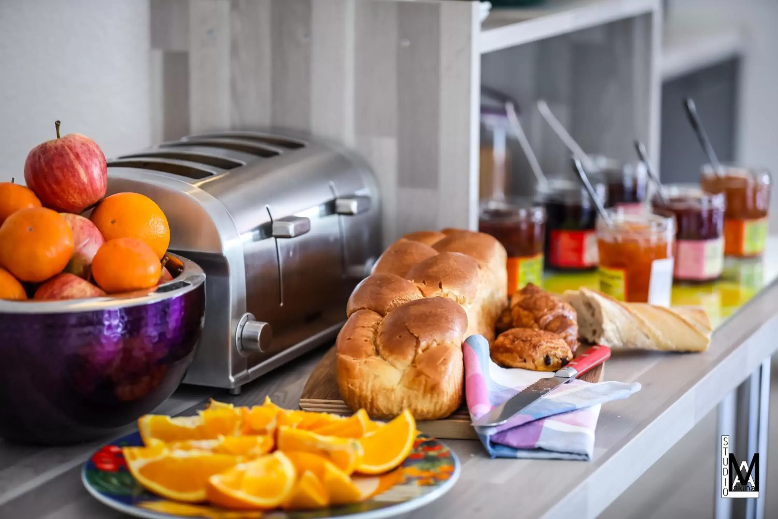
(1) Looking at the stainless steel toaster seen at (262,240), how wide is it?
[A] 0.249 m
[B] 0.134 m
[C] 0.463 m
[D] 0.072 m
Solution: A
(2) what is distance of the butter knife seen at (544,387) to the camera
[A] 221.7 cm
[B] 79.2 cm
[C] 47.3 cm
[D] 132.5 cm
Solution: D
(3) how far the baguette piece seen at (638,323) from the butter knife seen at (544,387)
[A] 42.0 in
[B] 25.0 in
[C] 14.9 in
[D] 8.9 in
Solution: D
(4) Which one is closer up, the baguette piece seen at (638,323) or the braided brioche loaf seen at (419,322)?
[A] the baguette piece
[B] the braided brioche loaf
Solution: B
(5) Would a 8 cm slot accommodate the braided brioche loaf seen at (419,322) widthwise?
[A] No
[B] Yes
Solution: A
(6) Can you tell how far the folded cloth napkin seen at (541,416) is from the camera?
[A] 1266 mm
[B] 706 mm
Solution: A
